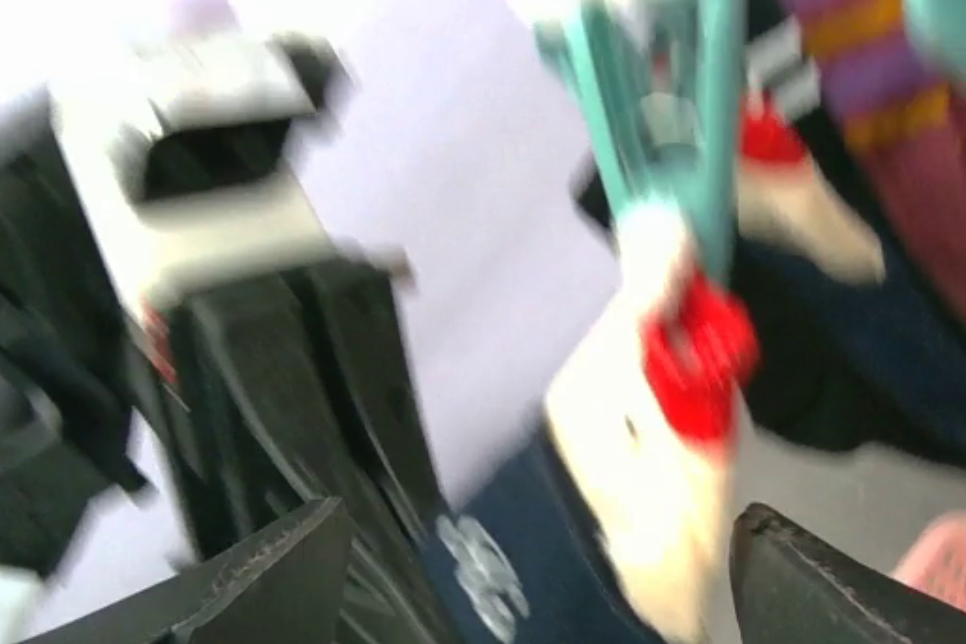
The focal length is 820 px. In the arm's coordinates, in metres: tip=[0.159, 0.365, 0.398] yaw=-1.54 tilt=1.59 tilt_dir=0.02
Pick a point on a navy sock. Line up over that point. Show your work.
Navy sock: pixel (559, 628)
Where the gripper would land: (609, 578)
Error right in the picture ≈ -0.021 m
Error up in the picture ≈ 0.001 m
Picture right, in the arm's axes = (cos(yaw), sin(yaw)) = (cos(-1.54), sin(-1.54)) = (0.031, -1.000)
Picture up, in the arm's axes = (-sin(yaw), cos(yaw)) = (1.000, 0.031)
Move = error right × picture right + error up × picture up = -0.021 × (0.031, -1.000) + 0.001 × (1.000, 0.031) = (0.000, 0.021) m
New position = tip + move = (0.159, 0.365) + (0.000, 0.021) = (0.159, 0.386) m
Length of the move = √(0.000² + 0.021²) = 0.021 m
Lined up to begin with (within 0.02 m)? 0.021 ≥ 0.02, so no
